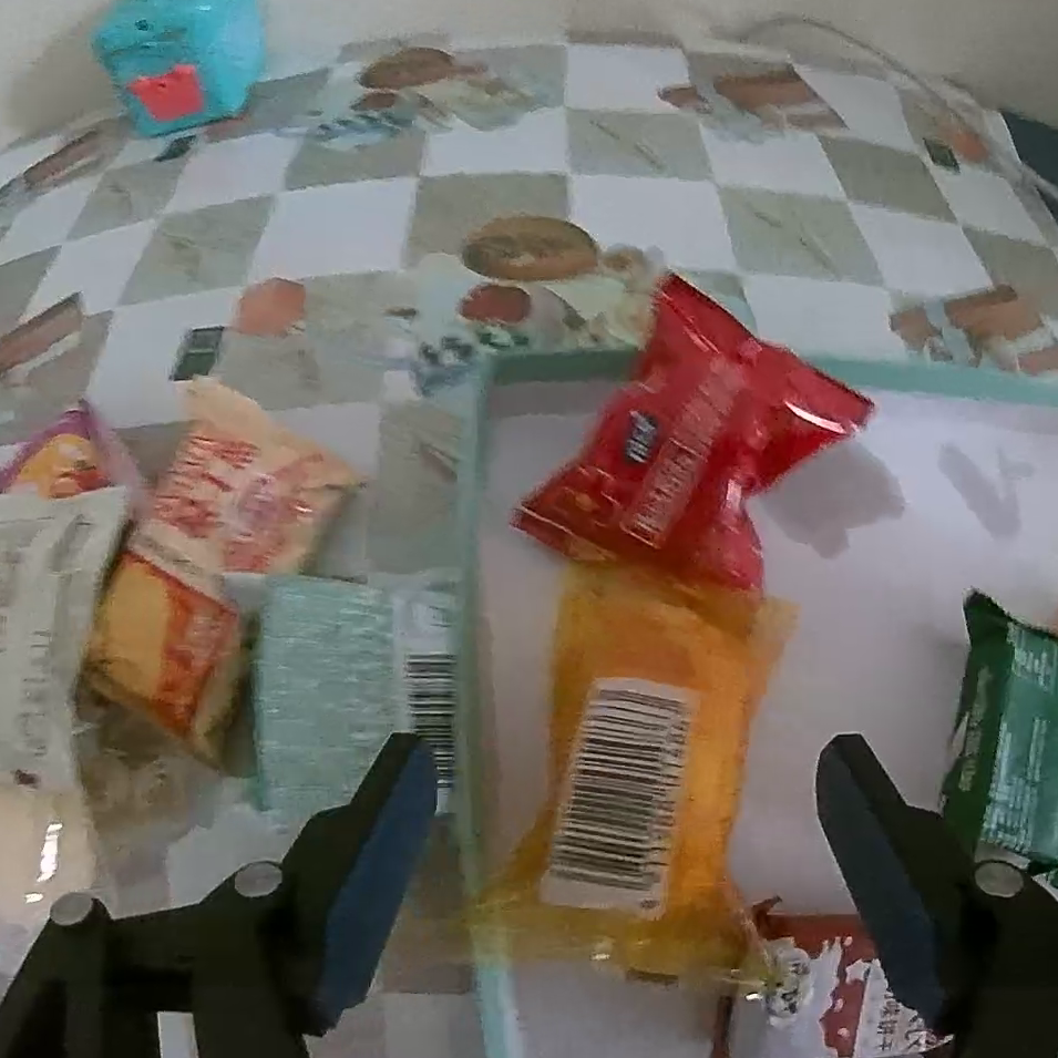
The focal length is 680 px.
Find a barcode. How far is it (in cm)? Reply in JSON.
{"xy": [648, 751], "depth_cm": 13.8}
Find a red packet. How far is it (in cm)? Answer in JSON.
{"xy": [692, 452], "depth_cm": 16.8}
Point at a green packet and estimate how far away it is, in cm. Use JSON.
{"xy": [1014, 729], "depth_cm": 17.0}
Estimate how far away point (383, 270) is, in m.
0.234
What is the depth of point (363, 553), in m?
0.196
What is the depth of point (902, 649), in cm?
20.3
